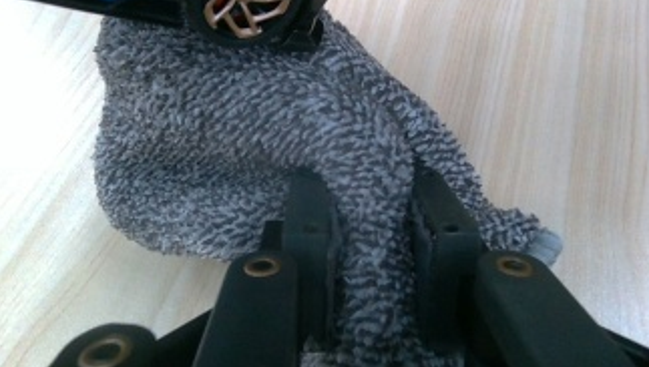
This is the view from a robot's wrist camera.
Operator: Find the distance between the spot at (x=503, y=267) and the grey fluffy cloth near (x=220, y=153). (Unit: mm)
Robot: 64
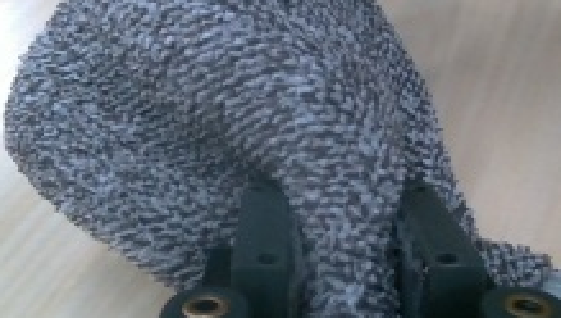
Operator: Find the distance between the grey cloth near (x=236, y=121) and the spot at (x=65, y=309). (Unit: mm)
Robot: 113
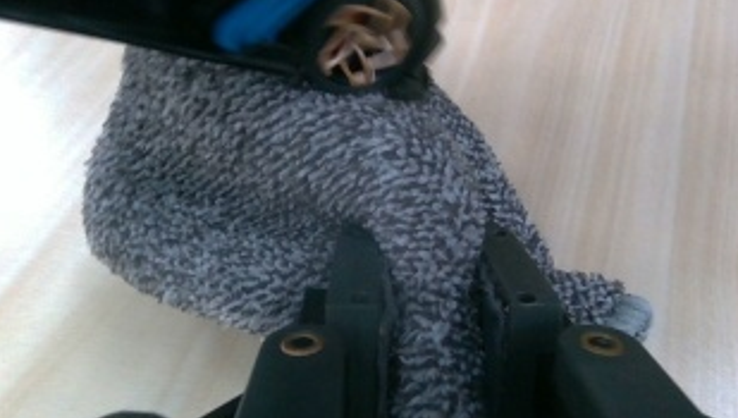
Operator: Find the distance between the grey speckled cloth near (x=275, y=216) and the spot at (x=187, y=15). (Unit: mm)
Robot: 37
